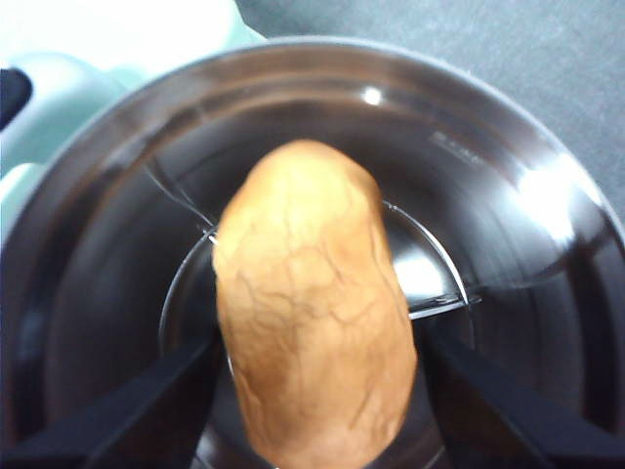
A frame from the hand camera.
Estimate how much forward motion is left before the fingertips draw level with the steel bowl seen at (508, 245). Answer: Roughly 1.0 centimetres ahead of the tips.
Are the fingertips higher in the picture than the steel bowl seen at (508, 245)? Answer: Nope.
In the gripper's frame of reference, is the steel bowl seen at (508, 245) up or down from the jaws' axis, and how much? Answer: Move the gripper 2.4 centimetres up.
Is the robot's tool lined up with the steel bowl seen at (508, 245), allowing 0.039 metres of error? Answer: nope
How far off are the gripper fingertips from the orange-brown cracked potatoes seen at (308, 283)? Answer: 3.1 centimetres from the fingertips.
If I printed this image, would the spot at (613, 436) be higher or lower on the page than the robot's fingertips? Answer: The spot at (613, 436) is lower in the image.
